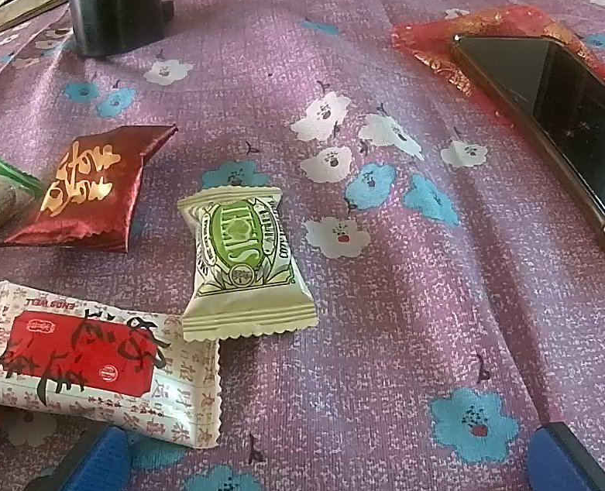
### i need the depth for the cream-green packet at (245, 260)
13.6 cm

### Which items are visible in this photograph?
Several small wrapped packets, a phone, a red and gold item beneath it, a dark object at the top left, a floral cloth and two blue gripper tips are visible.

### farther from camera: the phone at (586, 128) or the white-and-red packet at (82, 361)?
The phone

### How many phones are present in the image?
One phone.

### Would you say the spot at (50, 343) is behind the spot at (148, 64), depth-wise, from the camera's view? (Y/N)
N

### What's the spatial distance between the white-and-red packet at (82, 361) and the phone at (586, 128)?
21.6 cm

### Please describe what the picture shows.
The picture shows small wrapped packets and a phone resting on a cloth with a floral pattern, with the tips of a gripper at the lower edge.

